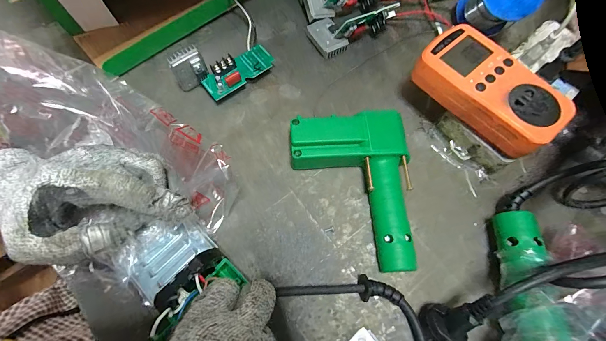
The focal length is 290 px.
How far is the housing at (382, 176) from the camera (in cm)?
27.0
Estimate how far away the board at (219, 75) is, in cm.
30.4
